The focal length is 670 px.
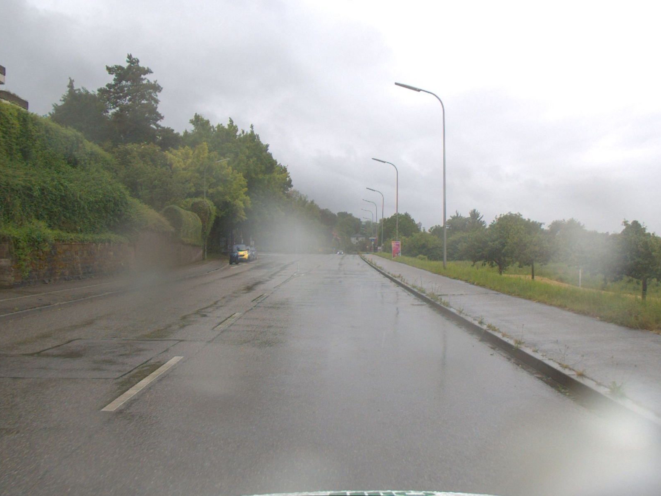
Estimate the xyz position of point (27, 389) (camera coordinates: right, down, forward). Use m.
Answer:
(-3.16, 1.41, 7.06)

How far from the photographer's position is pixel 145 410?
244 inches

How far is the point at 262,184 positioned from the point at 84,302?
56.9m

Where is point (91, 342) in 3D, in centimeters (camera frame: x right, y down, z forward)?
(-367, 137, 1033)

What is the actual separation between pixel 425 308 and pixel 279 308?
3.64 m

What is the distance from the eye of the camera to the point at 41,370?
797 centimetres

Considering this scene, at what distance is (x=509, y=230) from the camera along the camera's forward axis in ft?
234

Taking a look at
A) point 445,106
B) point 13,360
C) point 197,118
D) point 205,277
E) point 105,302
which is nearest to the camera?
point 13,360

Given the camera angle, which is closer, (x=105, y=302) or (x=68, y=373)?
(x=68, y=373)

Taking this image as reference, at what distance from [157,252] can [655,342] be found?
29807 mm

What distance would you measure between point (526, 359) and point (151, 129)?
65.5 metres

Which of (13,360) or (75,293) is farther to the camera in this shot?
(75,293)

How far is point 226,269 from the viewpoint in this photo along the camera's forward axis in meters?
39.3

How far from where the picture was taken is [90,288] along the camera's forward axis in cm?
2072

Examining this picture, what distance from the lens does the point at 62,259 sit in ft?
76.8

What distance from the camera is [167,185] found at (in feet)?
174

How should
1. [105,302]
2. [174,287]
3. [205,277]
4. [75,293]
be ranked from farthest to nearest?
[205,277] > [174,287] > [75,293] > [105,302]

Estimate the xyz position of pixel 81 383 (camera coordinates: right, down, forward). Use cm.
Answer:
(-268, 139, 727)

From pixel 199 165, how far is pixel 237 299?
1810 inches

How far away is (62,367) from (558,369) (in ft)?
19.8

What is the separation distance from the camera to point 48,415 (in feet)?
19.4

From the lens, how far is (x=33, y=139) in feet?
78.0

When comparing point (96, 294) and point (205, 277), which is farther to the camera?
point (205, 277)
